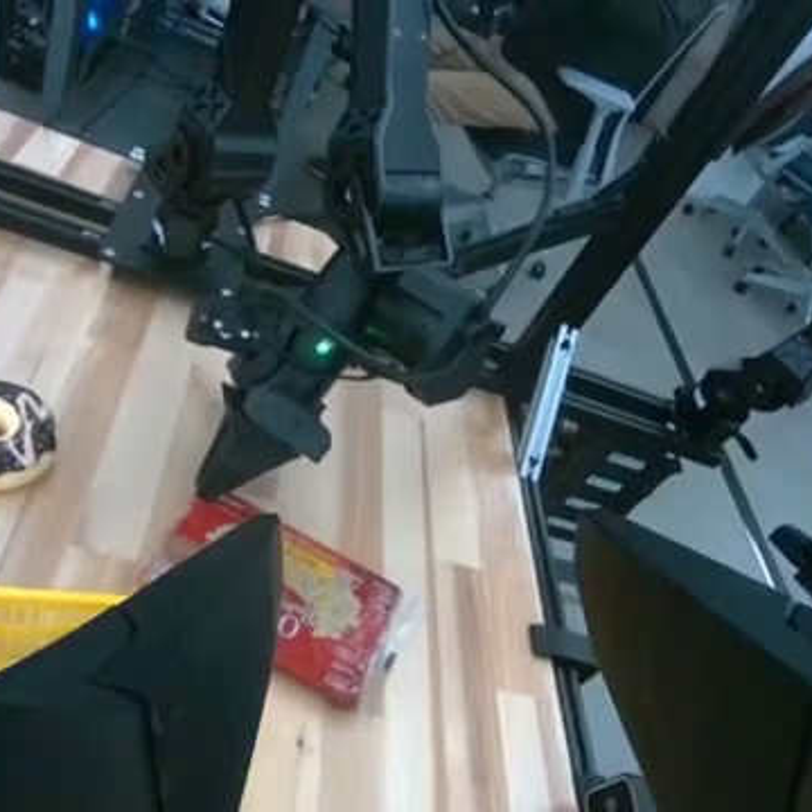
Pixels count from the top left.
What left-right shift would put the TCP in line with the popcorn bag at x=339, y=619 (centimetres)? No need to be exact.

3 left

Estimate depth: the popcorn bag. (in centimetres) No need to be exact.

51

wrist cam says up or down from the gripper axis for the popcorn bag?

down

